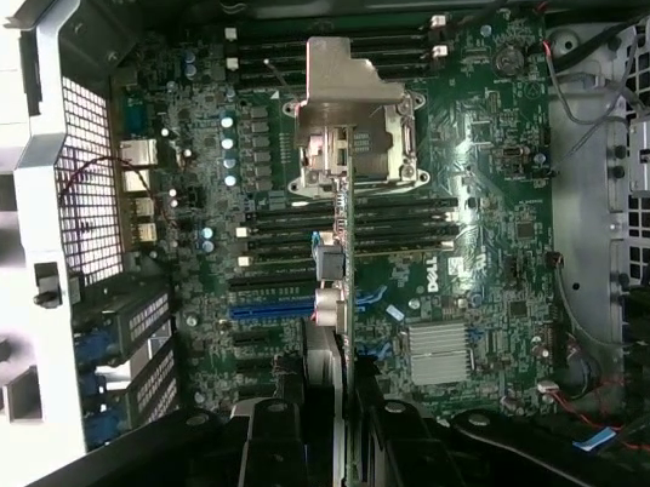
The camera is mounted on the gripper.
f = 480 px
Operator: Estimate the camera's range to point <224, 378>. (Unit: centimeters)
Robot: ~35.4 centimeters
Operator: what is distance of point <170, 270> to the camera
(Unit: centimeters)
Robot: ~34.4 centimeters
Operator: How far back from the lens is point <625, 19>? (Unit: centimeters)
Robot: ~36.1 centimeters
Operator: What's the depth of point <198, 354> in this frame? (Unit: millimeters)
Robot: ~351 millimeters
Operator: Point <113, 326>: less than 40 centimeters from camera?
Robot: Yes
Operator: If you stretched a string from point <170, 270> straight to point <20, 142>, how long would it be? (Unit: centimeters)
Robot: ~15.3 centimeters
